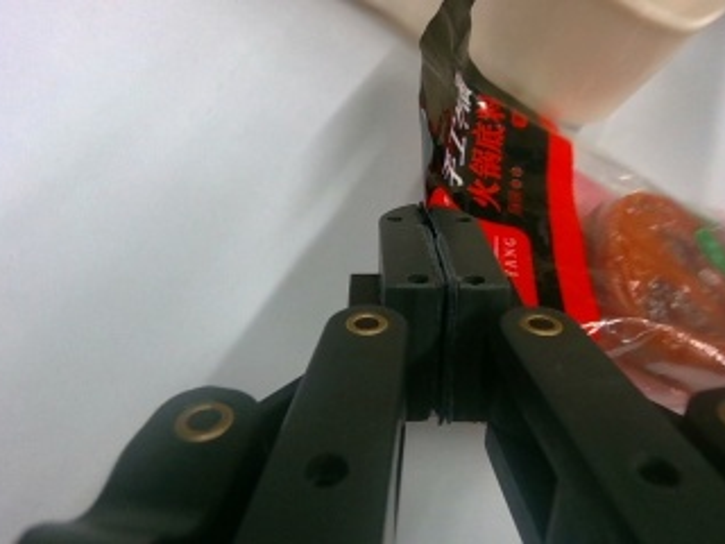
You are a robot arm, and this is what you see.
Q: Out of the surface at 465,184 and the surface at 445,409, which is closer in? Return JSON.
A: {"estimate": "surface at 445,409"}
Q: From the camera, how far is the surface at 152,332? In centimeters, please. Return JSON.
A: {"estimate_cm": 10.8}
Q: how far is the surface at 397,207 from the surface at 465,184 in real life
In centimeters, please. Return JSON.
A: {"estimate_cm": 2.3}
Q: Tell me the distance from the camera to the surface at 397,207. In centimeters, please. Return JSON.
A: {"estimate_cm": 13.6}
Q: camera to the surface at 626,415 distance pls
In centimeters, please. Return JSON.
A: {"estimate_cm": 5.6}
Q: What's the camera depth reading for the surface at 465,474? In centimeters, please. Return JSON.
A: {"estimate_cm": 11.0}
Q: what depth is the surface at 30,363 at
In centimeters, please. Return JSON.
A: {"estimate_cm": 9.9}
